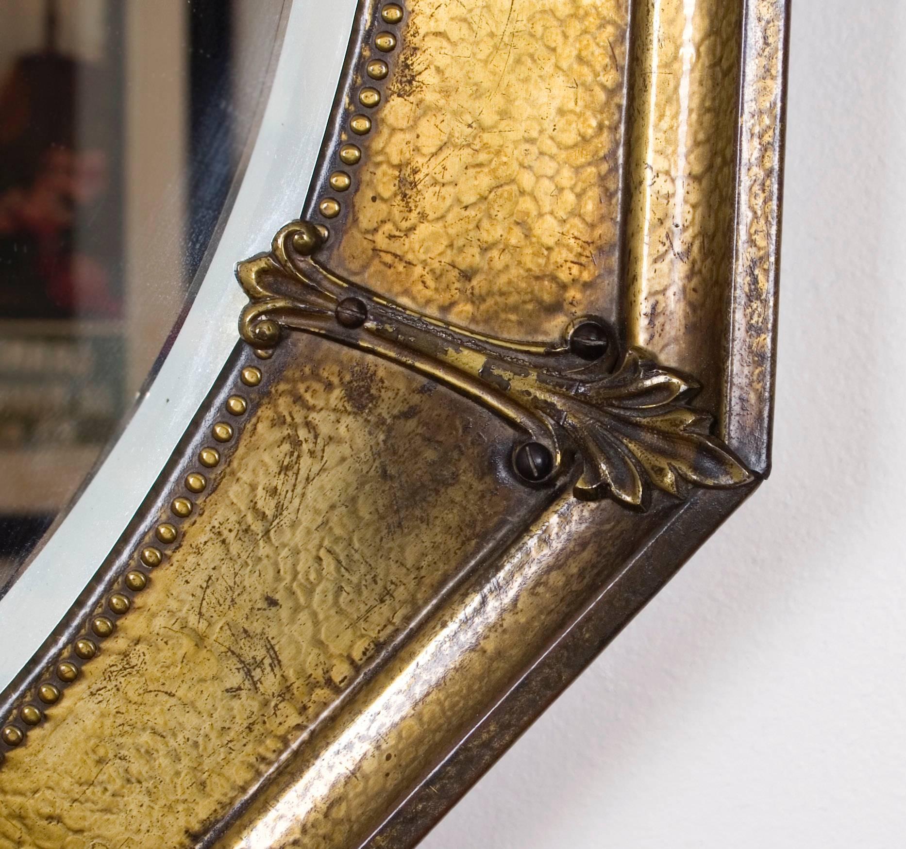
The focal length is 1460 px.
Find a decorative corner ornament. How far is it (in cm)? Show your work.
Pixel: (512, 380)
Edge pixels: (236, 268), (751, 478)
Size in the image = sqrt((751 - 236)^2 + (478 - 268)^2) = 556 px
Physical size: about 11.0 cm
Distance from the camera = focal length * physical size / size in the image = 1460 * 11.0 / 556 = 28.9 cm
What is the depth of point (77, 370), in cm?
31.0
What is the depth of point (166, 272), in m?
0.309
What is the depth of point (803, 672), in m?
0.314
